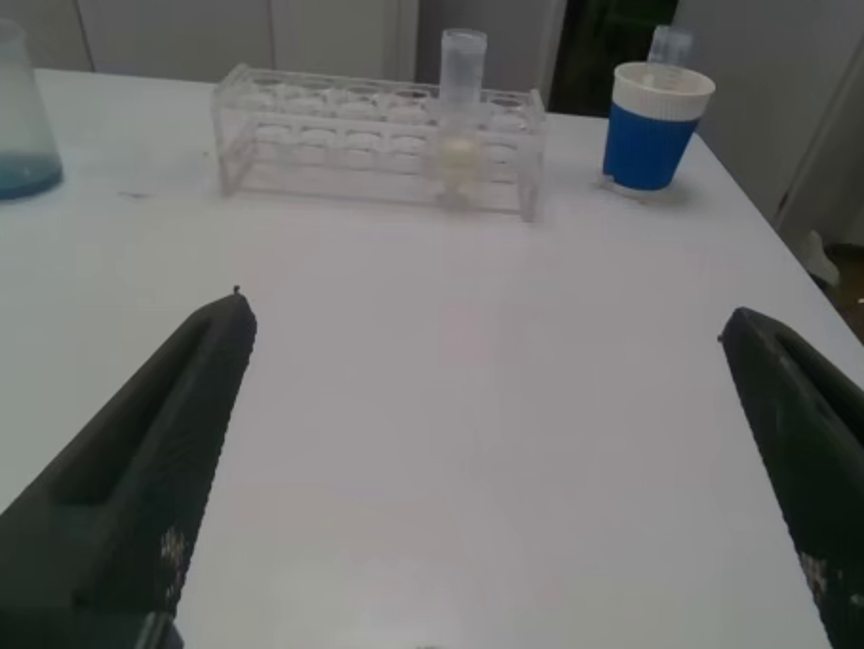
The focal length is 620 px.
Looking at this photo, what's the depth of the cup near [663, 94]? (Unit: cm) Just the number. 45.4
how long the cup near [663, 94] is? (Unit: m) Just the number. 0.098
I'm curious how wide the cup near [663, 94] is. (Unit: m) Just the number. 0.061
